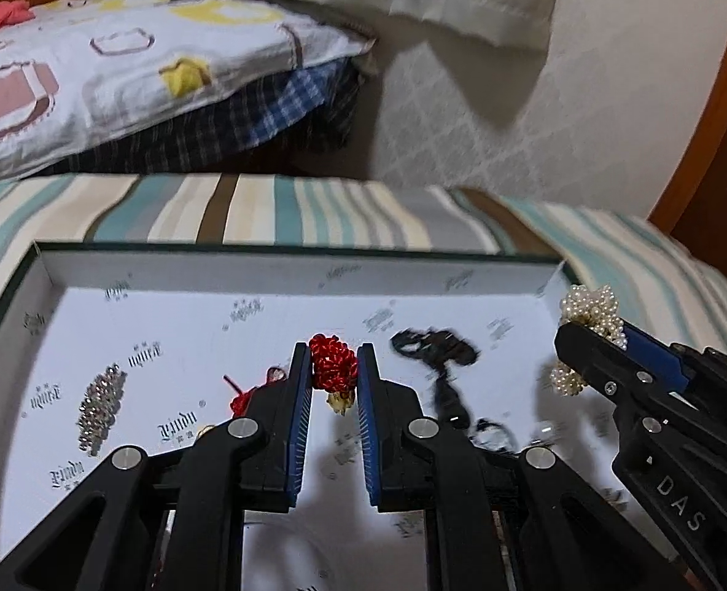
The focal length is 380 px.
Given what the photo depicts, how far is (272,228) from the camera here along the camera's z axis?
0.237m

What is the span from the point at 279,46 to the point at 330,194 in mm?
451

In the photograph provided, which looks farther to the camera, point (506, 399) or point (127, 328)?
point (506, 399)

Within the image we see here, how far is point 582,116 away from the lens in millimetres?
594

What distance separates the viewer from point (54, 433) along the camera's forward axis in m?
0.121

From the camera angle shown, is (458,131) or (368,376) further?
(458,131)

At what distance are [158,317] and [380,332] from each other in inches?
4.72

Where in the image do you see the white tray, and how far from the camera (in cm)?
(237, 272), 19.0 cm

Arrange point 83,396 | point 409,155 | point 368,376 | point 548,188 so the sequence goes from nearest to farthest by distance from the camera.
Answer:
point 368,376 < point 83,396 < point 548,188 < point 409,155

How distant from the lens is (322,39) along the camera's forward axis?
63.2 centimetres

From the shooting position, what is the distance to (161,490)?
62 millimetres

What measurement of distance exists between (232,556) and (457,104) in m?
0.846

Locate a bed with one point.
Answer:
[28, 82]

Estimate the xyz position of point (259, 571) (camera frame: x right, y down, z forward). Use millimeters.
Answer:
(-37, 107, 113)

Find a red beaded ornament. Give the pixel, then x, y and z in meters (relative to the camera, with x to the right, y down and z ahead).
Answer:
[333, 368], at (-0.009, 0.024, 0.122)

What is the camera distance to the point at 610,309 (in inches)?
5.41

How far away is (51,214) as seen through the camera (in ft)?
0.696

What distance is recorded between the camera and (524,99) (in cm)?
64.1

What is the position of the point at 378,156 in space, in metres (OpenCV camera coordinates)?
(0.042, -0.354, 0.928)

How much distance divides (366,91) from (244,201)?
70.8 centimetres
